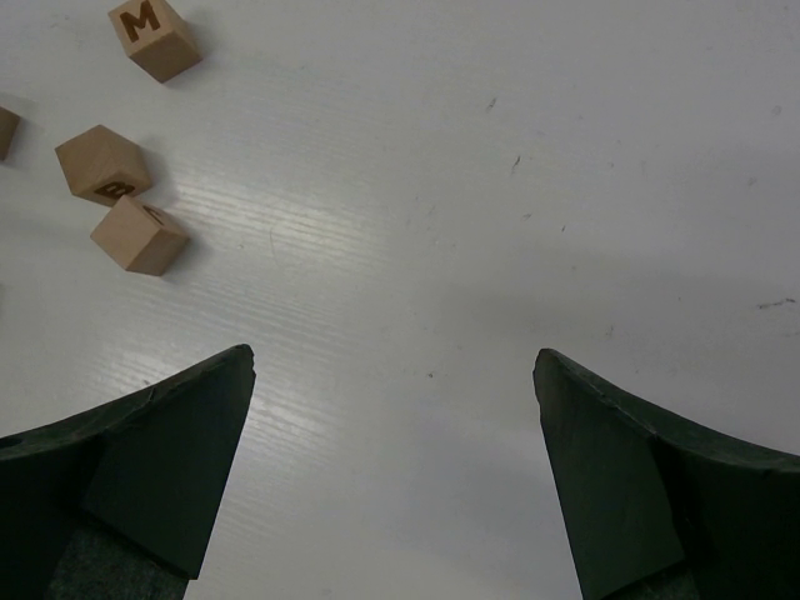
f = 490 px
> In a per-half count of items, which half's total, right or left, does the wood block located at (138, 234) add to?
Left.
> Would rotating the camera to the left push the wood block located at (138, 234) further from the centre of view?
No.
